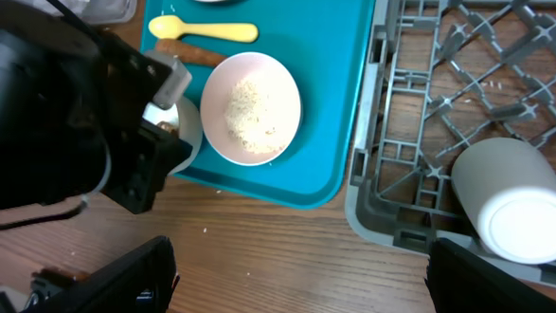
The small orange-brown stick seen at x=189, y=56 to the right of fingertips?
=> no
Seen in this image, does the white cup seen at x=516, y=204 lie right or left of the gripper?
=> right
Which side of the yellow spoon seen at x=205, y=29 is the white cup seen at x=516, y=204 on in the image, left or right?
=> right
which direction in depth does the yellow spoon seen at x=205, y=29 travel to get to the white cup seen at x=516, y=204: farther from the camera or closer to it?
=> closer
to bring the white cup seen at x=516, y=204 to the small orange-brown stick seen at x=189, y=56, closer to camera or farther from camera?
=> farther
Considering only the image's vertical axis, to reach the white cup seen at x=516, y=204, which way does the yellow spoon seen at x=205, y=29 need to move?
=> down
